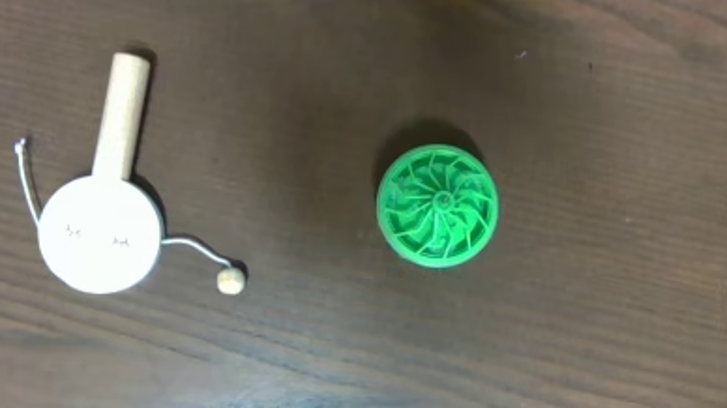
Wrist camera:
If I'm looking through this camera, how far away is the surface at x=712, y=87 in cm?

Estimated at 29.3 centimetres.

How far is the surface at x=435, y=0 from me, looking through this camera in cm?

Maybe 29.2 centimetres.

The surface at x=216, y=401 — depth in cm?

Roughly 26.7 centimetres.

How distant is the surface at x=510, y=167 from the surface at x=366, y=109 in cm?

About 7.2 centimetres, straight-line.

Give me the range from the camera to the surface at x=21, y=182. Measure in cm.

Roughly 27.5 centimetres from the viewpoint.

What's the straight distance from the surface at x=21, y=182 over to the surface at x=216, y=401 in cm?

~12.9 centimetres

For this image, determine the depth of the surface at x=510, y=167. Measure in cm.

28.4 centimetres.

